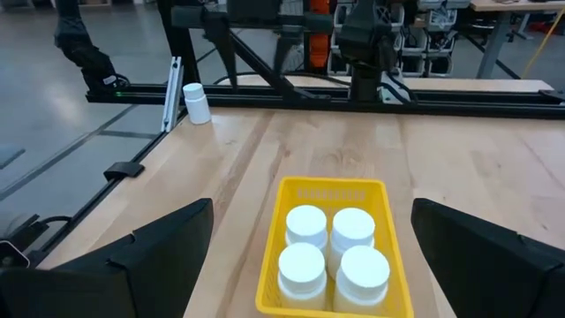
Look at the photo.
Query: The white cap at pixel (301,259) — how wide is it in reality, in m? Digits only.
Result: 0.034
Query: Which has the lower depth value, the yellow basket or the white cap at pixel (301,259)?
Result: white cap
Query: Depth estimate for the bottle at pixel (364,272), please. Answer in m. Digits only.
Result: 0.209
